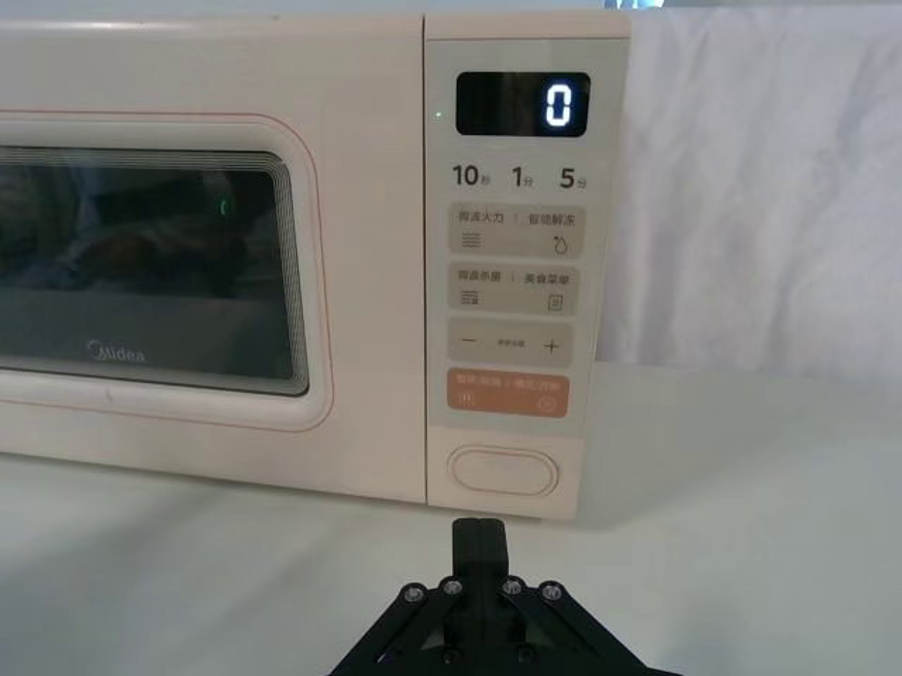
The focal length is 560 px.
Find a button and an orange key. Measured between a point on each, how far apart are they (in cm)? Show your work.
Button: at (505, 471), depth ≈ 28.9 cm
Orange key: at (510, 392), depth ≈ 27.1 cm
Difference in the image plane ≈ 4.3 cm
Depth difference = 28.9 - 27.1 = 1.8 cm
Straight-line distance = sqrt(difference in the image plane^2 + depth difference^2) = sqrt(4.3^2 + 1.8^2) = 4.7 cm
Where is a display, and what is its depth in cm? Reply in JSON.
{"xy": [524, 106], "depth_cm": 22.0}
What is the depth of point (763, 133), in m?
0.487
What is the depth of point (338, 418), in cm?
29.4
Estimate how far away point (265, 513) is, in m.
0.315
